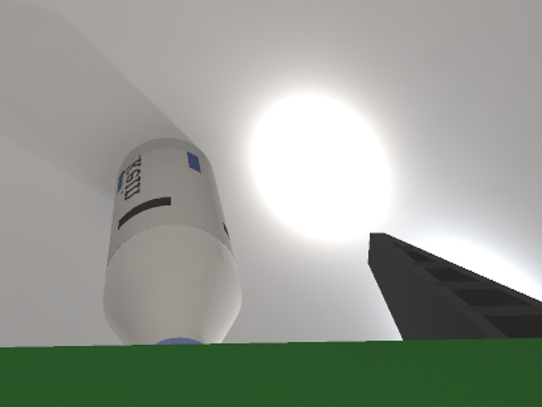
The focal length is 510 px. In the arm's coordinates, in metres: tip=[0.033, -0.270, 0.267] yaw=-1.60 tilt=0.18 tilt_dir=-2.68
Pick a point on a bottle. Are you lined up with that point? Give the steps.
Bottle: pixel (170, 249)
Going straight down, the gripper lands at: (158, 65)
Offset right in the picture ~ 0.001 m
Offset up in the picture ~ -0.047 m
Picture right, in the arm's axes = (cos(yaw), sin(yaw)) = (cos(-1.60), sin(-1.60)) = (-0.029, -1.000)
Picture up, in the arm's axes = (-sin(yaw), cos(yaw)) = (1.000, -0.029)
Move = offset right * picture right + offset up * picture up = 0.001 * (-0.029, -1.000) + (-0.047) * (1.000, -0.029) = (-0.047, 0.000) m
Goal = tip + move = (0.033, -0.270) + (-0.047, 0.000) = (-0.014, -0.270) m
Distance to move = sqrt((-0.047)**2 + 0.000**2) = 0.047 m
Lined up (within 0.02 m)? 0.047 >= 0.02, so no
